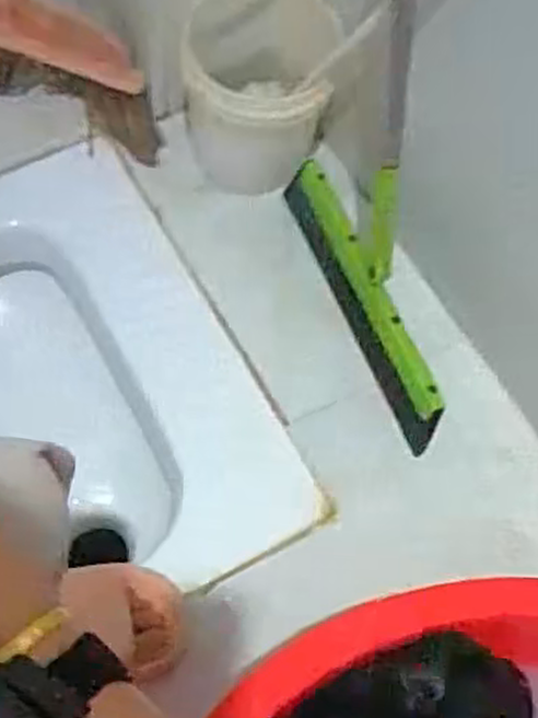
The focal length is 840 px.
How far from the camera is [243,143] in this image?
0.992 meters

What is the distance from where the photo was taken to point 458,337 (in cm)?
94.6

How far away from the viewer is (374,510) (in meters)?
0.882

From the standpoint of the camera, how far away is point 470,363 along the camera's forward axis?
0.933 m

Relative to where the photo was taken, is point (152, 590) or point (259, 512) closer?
point (152, 590)

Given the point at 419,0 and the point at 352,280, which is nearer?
the point at 419,0

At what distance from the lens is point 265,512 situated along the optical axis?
2.880 ft

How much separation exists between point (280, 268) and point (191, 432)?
0.713 ft

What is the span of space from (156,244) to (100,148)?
0.132m

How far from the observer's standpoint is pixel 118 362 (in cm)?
91.5

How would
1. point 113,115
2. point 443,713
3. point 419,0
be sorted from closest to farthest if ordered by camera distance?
point 443,713, point 419,0, point 113,115

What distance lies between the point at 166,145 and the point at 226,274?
0.164 meters

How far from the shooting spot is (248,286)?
997mm

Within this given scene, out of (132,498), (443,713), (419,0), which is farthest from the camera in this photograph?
(132,498)

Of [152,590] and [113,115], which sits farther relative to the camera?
[113,115]

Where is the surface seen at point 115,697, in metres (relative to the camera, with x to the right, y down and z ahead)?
(-0.059, 0.130, 0.304)

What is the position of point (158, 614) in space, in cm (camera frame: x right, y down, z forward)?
(-10.1, 23.4, 73.7)

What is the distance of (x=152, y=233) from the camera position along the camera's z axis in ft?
3.154

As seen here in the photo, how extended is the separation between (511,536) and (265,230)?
0.429 meters

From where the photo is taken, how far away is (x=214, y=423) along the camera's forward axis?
89.4cm

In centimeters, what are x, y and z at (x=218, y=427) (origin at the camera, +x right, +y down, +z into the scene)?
(-5.5, 7.5, 89.2)

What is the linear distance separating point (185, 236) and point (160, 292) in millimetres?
108

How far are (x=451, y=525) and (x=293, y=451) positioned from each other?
17.6cm
